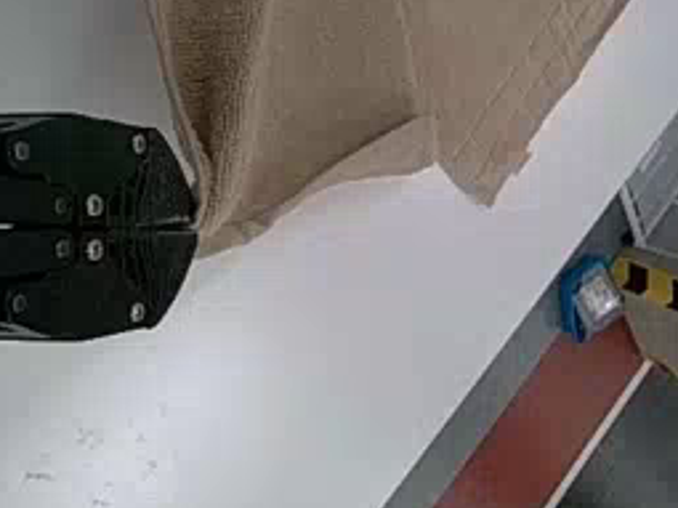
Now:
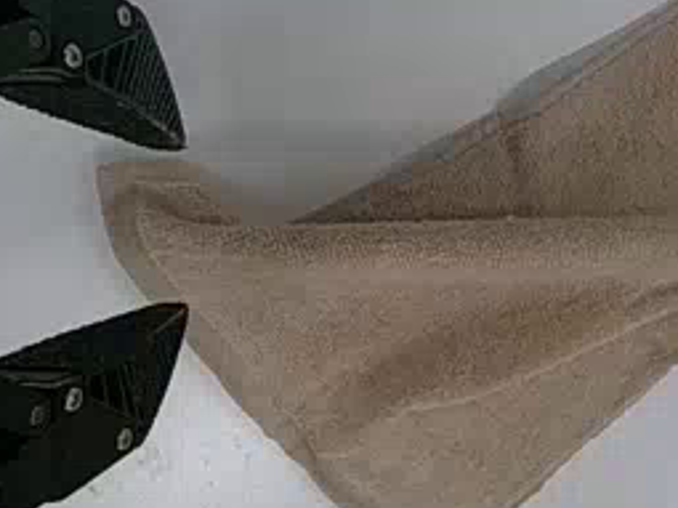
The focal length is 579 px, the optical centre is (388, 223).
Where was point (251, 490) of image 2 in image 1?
[174, 432]
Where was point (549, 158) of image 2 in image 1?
[307, 125]
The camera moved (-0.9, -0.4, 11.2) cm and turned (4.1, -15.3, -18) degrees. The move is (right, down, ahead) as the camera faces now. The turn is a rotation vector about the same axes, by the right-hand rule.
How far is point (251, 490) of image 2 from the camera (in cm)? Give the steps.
In image 1: (174, 432)
Lens distortion: small
With the camera's turn undone = (174, 432) rotated by (-4.1, 15.3, 18) degrees = (276, 412)
Parallax in y = 412 - 490 = -78 px
Pixels from centre = 412 - 223 = 189 px
Depth = (focal length · move down - pixels from centre · move ahead) / parallax = (579 · (-0.4) - 189 · 11.2) / (-78) = (-231.6 - 2116.8) / (-78) = -2348.4 / (-78) = 30.1 cm
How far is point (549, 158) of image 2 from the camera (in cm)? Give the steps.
In image 1: (307, 125)
Lens distortion: small
With the camera's turn undone = (307, 125) rotated by (-4.1, 15.3, 18) degrees = (488, 170)
Parallax in x = 488 - 549 = -61 px
Pixels from centre = 488 - 388 = 100 px
Depth = (focal length · move right - pixels from centre · move ahead) / parallax = (579 · (-0.9) - 100 · 11.2) / (-61) = (-521.1 - 1120) / (-61) = -1641.1 / (-61) = 26.9 cm
